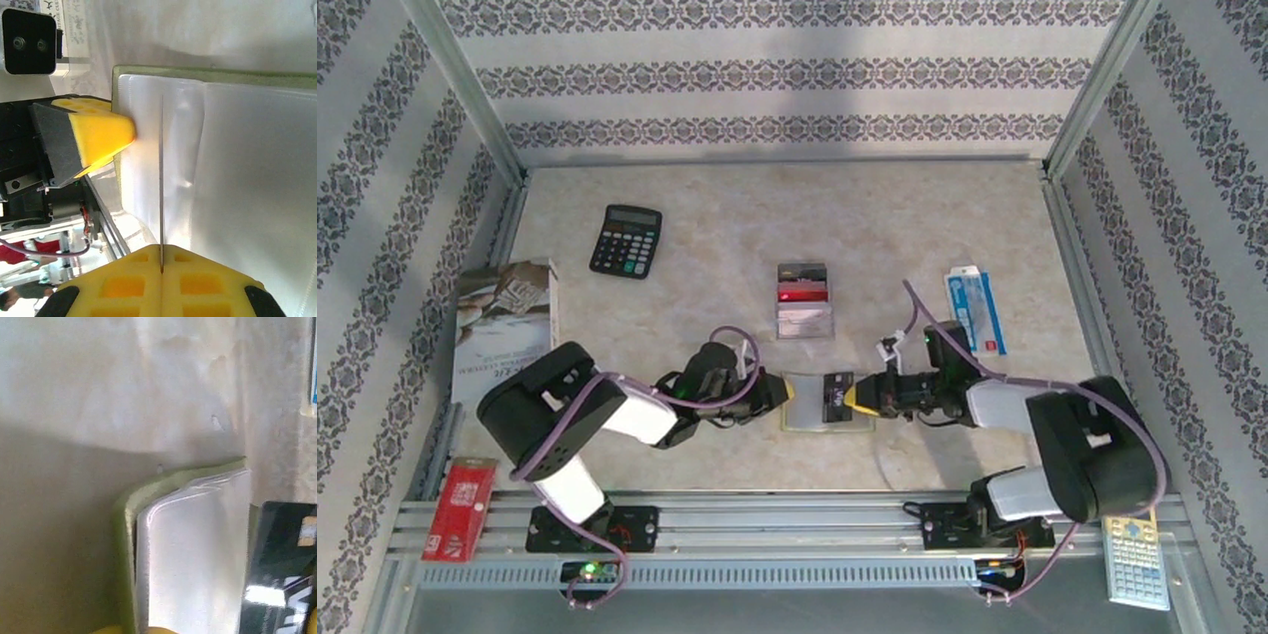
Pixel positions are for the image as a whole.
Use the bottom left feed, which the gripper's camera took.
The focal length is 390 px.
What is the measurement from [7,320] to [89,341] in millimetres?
26

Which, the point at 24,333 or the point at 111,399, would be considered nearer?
the point at 24,333

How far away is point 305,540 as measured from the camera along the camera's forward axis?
147 millimetres

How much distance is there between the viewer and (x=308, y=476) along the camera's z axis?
0.389 meters

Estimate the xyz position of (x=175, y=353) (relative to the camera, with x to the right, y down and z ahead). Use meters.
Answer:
(0.006, -0.043, 0.143)

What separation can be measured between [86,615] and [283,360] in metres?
0.228

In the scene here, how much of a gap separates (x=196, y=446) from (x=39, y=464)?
86 millimetres

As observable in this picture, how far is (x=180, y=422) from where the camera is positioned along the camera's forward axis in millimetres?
149

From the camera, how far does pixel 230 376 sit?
0.625 feet

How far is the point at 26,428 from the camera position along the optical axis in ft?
0.281

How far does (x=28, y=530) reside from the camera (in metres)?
0.087

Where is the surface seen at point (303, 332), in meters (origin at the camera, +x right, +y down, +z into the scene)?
(0.112, -0.110, 0.318)

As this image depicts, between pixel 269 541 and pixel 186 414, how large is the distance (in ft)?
0.183

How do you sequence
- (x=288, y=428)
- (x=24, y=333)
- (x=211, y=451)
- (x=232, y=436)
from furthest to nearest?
1. (x=288, y=428)
2. (x=232, y=436)
3. (x=211, y=451)
4. (x=24, y=333)

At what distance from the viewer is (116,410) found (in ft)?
0.373

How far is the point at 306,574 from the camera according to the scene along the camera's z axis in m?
0.152

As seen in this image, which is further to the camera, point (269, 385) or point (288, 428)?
point (288, 428)
